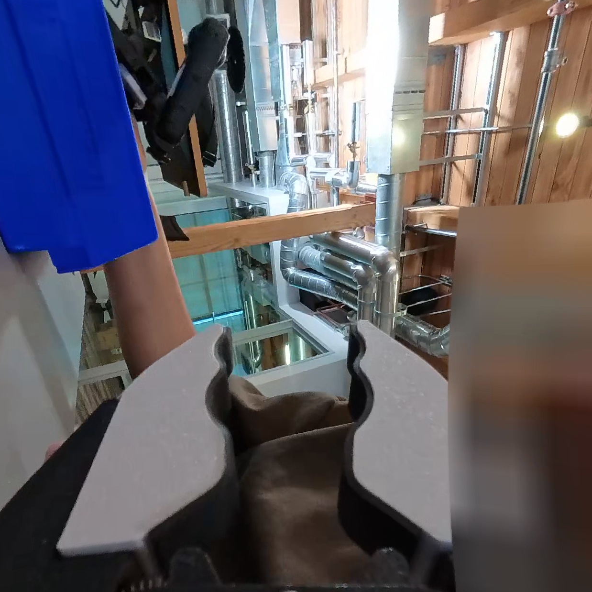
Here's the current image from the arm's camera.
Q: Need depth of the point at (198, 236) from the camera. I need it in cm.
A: Depth: 295.0 cm.
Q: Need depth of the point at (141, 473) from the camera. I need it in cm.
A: Depth: 6.9 cm.
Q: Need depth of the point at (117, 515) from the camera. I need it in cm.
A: Depth: 6.1 cm.
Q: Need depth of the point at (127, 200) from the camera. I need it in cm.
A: Depth: 29.3 cm.
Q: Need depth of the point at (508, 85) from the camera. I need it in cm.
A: Depth: 293.2 cm.
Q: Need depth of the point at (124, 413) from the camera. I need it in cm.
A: Depth: 8.5 cm.
